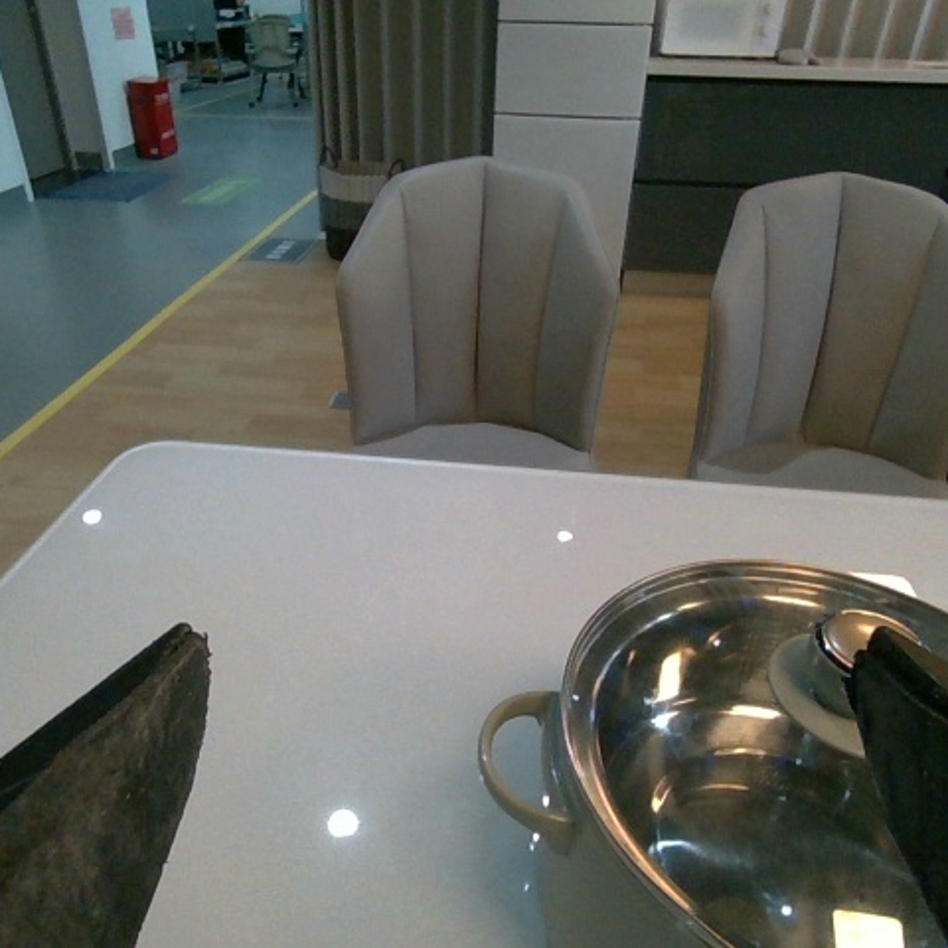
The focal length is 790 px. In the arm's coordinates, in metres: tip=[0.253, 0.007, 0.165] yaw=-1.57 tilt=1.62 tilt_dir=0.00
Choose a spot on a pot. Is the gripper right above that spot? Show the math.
Pot: pixel (711, 814)
Going straight down, the gripper lands: below the image
Offset right in the image ≈ 0.139 m
Offset up in the image ≈ 0.213 m
Image right, in the arm's axes = (cos(yaw), sin(yaw)) = (cos(-1.57), sin(-1.57)) = (0.001, -1.000)
Image up, in the arm's axes = (-sin(yaw), cos(yaw)) = (1.000, 0.001)
Move = offset right * image right + offset up * image up = 0.139 * (0.001, -1.000) + 0.213 * (1.000, 0.001) = (0.213, -0.139) m
New position = tip + move = (0.253, 0.007) + (0.213, -0.139) = (0.466, -0.132) m
Distance to move = sqrt(0.213^2 + (-0.139)^2) = 0.254 m
Lined up (within 0.02 m)? 0.254 >= 0.02, so no
